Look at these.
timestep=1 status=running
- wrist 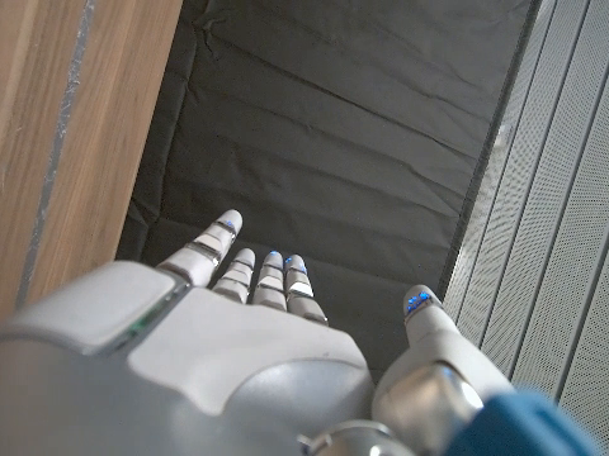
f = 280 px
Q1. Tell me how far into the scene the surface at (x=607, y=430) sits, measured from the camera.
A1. 86.1 centimeters

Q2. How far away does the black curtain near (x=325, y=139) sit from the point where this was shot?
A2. 69.5 centimeters

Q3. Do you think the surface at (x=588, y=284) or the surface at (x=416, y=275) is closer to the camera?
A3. the surface at (x=416, y=275)

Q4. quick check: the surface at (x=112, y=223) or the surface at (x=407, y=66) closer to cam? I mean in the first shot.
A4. the surface at (x=112, y=223)

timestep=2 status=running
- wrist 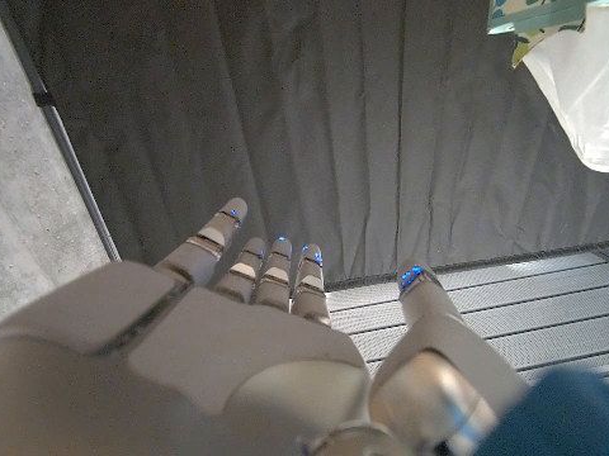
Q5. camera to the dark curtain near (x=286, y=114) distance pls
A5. 65.3 centimeters

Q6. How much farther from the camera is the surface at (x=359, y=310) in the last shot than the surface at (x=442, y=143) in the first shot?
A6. 25.6 centimeters

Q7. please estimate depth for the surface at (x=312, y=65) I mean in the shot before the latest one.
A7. 68.0 centimeters

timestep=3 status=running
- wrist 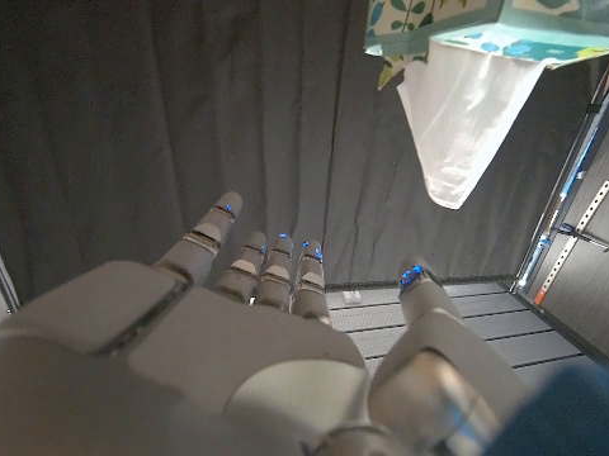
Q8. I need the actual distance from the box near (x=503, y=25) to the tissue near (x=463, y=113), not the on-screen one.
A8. 3.9 centimeters

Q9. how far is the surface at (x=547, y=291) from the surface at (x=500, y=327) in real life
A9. 53.4 centimeters

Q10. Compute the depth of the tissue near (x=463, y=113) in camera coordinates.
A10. 14.1 centimeters

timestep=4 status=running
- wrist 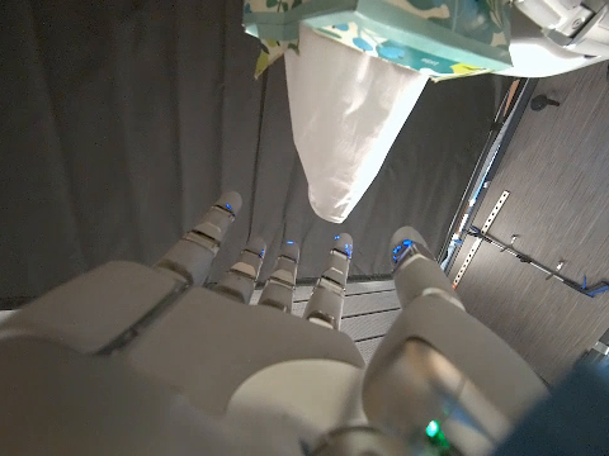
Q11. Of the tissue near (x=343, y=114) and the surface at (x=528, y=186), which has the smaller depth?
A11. the tissue near (x=343, y=114)

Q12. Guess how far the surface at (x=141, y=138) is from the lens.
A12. 59.0 centimeters

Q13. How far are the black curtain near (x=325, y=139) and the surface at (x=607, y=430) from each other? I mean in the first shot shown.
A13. 124.5 centimeters

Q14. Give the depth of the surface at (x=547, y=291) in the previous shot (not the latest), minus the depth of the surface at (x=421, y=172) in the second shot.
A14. 120.7 centimeters

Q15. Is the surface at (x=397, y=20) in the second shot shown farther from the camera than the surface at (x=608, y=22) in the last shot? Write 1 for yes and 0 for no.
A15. 1

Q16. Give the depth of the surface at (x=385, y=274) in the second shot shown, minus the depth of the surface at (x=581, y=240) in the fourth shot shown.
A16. -70.0 centimeters

